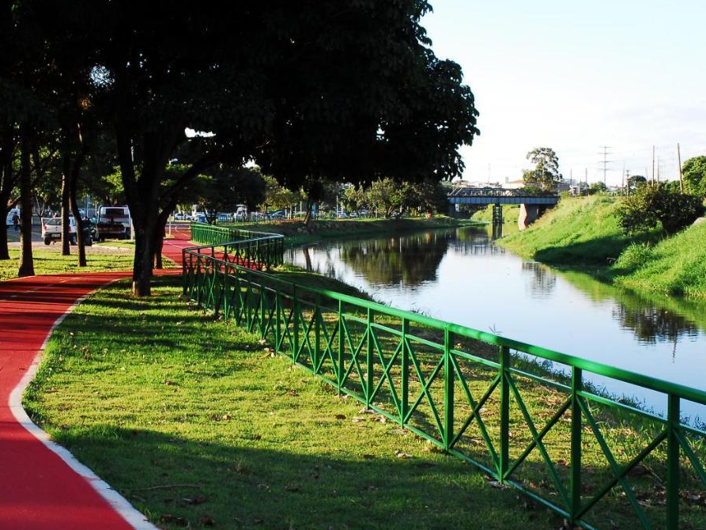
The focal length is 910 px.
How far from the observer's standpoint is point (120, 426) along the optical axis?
8.05m

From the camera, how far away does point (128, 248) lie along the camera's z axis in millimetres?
42624

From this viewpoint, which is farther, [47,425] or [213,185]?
[213,185]

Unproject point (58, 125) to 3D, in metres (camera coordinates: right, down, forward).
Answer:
(-5.28, -2.51, 16.17)

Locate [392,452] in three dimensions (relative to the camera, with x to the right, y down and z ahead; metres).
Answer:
(0.34, 1.64, 8.03)

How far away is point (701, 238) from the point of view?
4102 centimetres

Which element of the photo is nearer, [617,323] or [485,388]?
[485,388]

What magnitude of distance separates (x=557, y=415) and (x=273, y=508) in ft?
6.48

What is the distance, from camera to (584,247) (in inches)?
2051

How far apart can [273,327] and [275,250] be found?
20442 millimetres

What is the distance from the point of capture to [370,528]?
19.3 feet

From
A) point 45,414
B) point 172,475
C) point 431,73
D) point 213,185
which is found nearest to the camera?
point 172,475

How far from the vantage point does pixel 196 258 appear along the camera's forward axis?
19.0 metres

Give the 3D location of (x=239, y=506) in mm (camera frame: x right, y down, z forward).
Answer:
(-762, 1615, 6084)

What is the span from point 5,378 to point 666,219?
40692mm

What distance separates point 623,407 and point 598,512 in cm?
144

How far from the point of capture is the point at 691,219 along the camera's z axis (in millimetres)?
45610

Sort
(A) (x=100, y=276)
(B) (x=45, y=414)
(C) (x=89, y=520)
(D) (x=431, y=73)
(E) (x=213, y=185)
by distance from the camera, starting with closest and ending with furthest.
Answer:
(C) (x=89, y=520) → (B) (x=45, y=414) → (D) (x=431, y=73) → (A) (x=100, y=276) → (E) (x=213, y=185)

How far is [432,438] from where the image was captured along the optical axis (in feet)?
27.1

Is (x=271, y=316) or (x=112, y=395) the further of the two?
(x=271, y=316)

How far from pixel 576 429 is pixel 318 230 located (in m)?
74.2

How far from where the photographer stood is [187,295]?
19476 mm

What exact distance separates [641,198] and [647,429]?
38.7 metres
